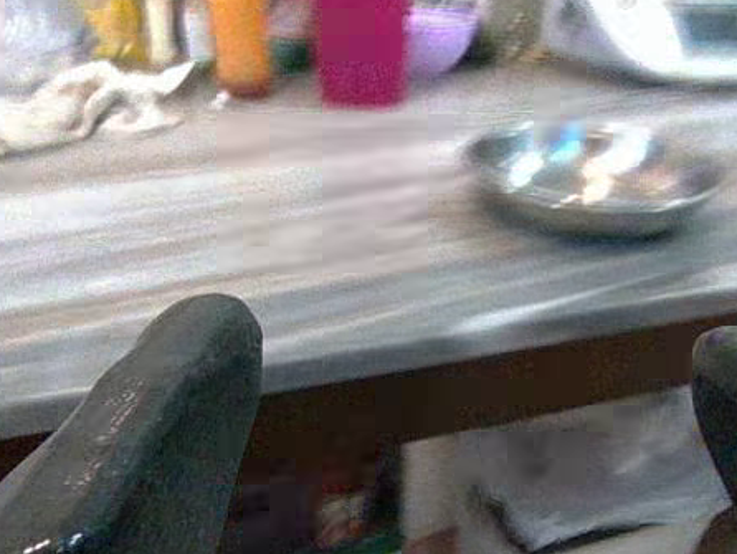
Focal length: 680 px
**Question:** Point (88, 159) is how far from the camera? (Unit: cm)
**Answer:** about 53.1 centimetres

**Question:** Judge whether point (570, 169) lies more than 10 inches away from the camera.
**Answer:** yes

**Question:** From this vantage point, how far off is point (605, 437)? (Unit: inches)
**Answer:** about 34.4 inches

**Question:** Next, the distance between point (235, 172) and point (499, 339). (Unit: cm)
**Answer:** about 26.4 centimetres

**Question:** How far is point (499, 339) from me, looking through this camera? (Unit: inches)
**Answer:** about 12.2 inches

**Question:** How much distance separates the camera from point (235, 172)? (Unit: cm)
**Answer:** about 49.7 centimetres

